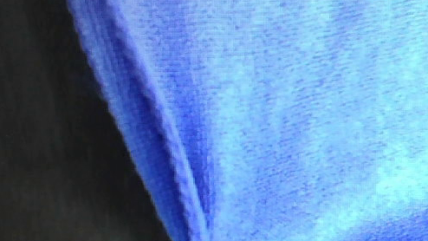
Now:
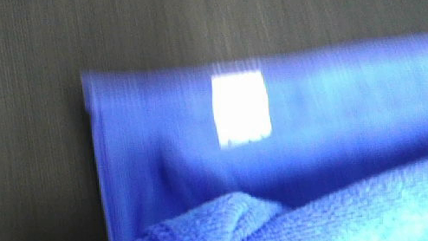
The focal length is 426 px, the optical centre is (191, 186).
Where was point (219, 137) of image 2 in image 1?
out of view
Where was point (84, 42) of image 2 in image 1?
out of view
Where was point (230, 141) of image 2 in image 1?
out of view
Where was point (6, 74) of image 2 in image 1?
out of view
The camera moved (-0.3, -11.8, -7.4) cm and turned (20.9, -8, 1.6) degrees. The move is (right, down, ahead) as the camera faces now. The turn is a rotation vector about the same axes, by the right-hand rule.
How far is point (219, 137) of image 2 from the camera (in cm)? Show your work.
Match in image 1: out of view, so can't triangulate
Depth: about 18.7 cm
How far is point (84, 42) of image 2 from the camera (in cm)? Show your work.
Match in image 1: out of view, so can't triangulate
Depth: about 17.8 cm
